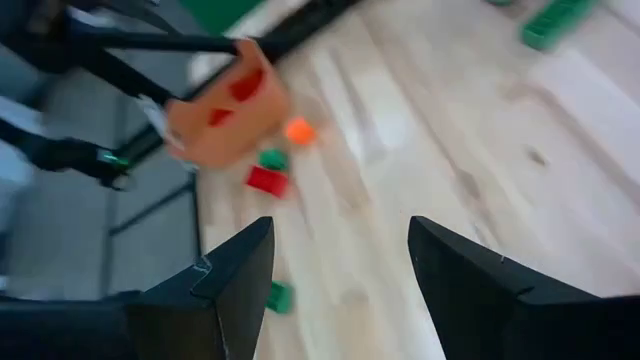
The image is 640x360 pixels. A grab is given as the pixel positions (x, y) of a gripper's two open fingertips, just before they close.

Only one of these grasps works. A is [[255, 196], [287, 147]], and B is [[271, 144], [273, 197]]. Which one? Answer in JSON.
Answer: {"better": "A", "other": "blocked"}

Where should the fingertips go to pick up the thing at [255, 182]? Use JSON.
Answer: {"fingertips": [[258, 199], [290, 148]]}

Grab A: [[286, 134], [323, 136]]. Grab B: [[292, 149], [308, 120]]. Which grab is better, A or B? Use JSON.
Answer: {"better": "B", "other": "blocked"}

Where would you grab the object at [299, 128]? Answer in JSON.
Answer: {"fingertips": [[292, 151], [317, 120]]}

